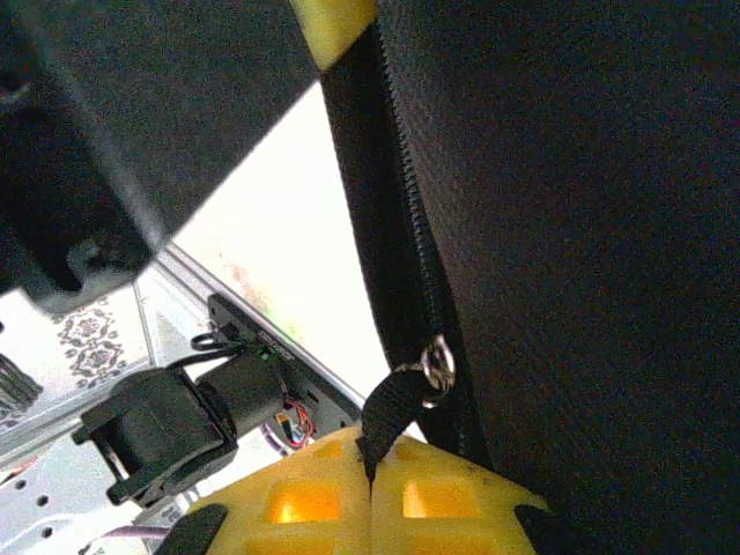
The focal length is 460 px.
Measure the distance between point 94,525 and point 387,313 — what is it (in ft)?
0.96

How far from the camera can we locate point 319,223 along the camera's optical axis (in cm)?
29.6

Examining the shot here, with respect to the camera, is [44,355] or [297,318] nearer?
[297,318]

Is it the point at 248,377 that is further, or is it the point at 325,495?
the point at 248,377

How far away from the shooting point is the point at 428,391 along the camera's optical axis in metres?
0.09

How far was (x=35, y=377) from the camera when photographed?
1.872 feet

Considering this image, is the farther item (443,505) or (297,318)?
(297,318)

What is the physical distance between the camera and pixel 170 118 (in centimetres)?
6.4

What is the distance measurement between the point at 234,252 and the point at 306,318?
0.10 m

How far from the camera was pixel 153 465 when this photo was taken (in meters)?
0.29

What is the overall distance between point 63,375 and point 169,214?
664mm

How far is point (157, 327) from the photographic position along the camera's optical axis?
61.8 centimetres

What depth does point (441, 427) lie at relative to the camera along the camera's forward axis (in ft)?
0.31

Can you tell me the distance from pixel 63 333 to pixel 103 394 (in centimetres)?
11.0

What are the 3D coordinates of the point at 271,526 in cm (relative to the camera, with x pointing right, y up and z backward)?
(-1.3, -3.2, -5.8)

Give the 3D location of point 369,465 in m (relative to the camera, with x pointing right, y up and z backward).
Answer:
(0.000, -0.030, -0.075)

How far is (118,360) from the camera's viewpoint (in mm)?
659

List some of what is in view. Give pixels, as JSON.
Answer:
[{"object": "small silver metal ring", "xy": [436, 363]}, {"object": "black zip track", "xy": [416, 244]}]
